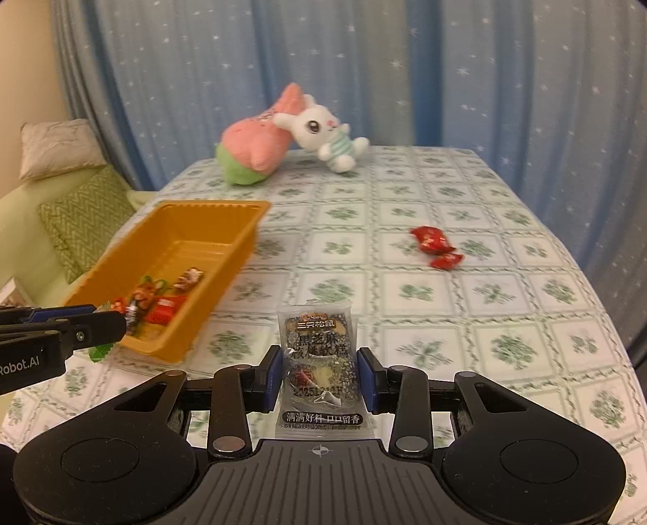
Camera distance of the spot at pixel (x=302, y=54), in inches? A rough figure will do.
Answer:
30 inches
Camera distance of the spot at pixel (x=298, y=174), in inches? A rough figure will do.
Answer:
26 inches
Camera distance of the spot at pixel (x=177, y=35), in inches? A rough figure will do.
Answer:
31 inches
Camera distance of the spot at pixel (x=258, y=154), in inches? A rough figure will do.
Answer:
22 inches
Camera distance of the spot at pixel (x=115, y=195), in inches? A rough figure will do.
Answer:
44 inches
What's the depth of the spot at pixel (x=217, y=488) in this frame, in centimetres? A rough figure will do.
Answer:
4 centimetres
